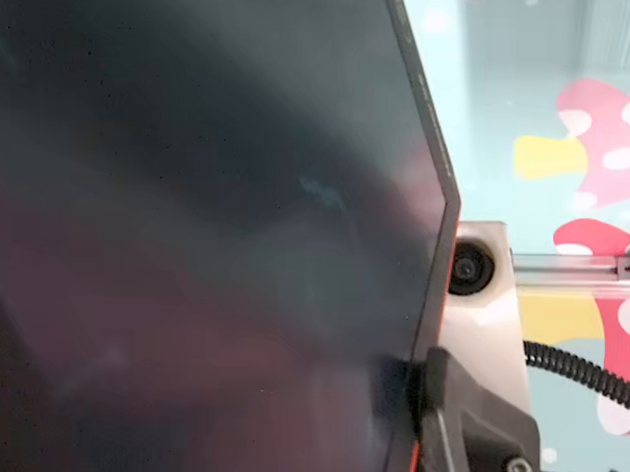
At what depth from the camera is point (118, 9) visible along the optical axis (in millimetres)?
64

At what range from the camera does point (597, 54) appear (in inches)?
20.04

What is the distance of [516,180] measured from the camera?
674 millimetres

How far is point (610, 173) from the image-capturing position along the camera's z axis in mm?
644

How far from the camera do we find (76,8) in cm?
6.0

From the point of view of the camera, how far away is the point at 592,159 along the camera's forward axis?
62.4cm

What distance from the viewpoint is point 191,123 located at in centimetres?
7.1

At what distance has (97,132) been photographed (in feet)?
0.20

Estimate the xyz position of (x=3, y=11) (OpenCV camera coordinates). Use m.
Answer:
(-0.028, -0.019, 0.053)

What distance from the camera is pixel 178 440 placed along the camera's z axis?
0.07 m

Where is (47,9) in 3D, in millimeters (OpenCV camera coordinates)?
(-25, -20, 57)
